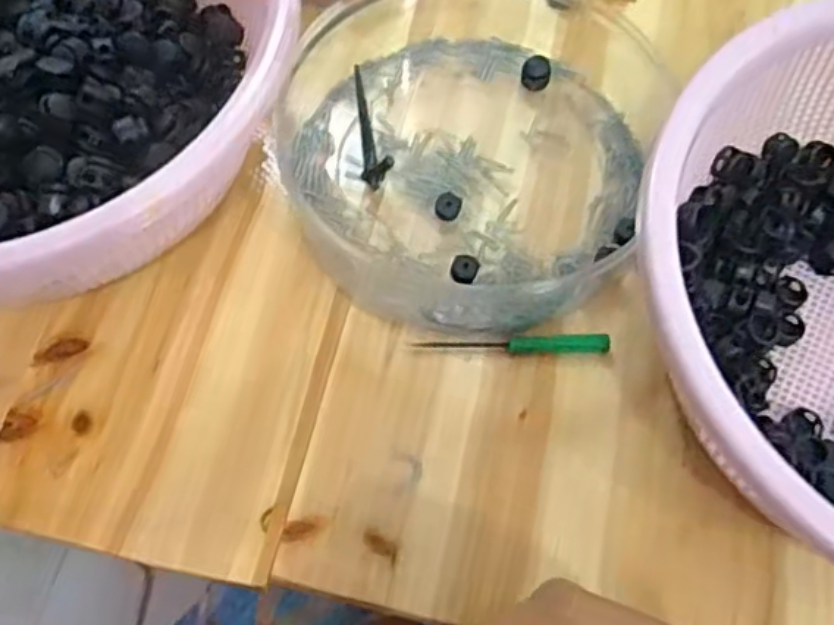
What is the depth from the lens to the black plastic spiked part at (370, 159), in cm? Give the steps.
Edge pixels: (359, 66), (367, 185)
Physical size across the line of sight ≈ 6.5 cm
Apparent size = √((367 - 359)² + (185 - 66)²) = 119 px
Focal length ≈ 820 px
Distance from the camera = focal length × physical size / apparent size = 820 × 6.5 / 119 = 44.8 cm
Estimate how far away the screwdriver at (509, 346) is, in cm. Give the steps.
Edge pixels: (412, 346), (611, 343)
Physical size across the line of sight ≈ 9.8 cm
Apparent size = √((611 - 412)² + (346 - 343)²) = 199 px
Distance from the camera = focal length × physical size / apparent size = 820 × 9.8 / 199 = 40.4 cm
